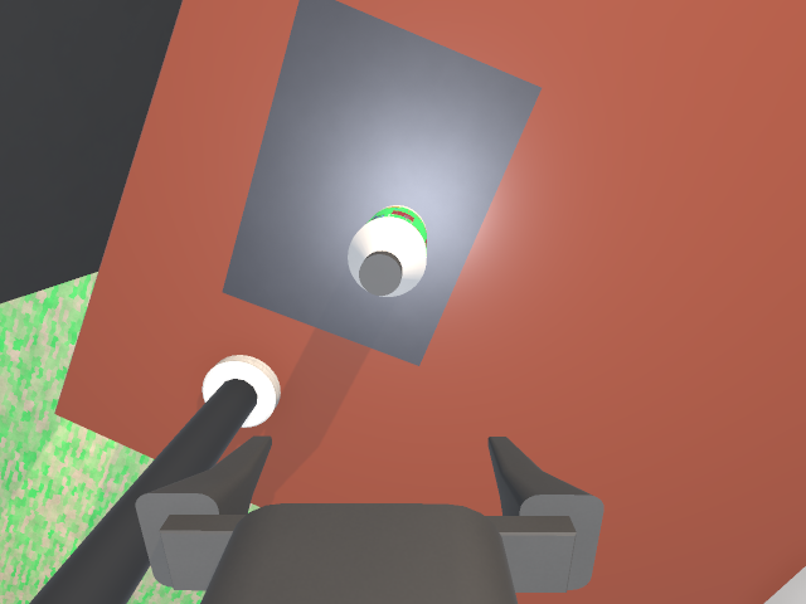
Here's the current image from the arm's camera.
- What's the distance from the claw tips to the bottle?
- The gap from the gripper tips to the bottle is around 19.8 cm.
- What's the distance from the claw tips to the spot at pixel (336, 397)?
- The gap from the gripper tips to the spot at pixel (336, 397) is around 39.7 cm.
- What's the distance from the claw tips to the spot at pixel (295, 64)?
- The gap from the gripper tips to the spot at pixel (295, 64) is around 40.6 cm.
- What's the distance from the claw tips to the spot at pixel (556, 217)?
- The gap from the gripper tips to the spot at pixel (556, 217) is around 37.6 cm.
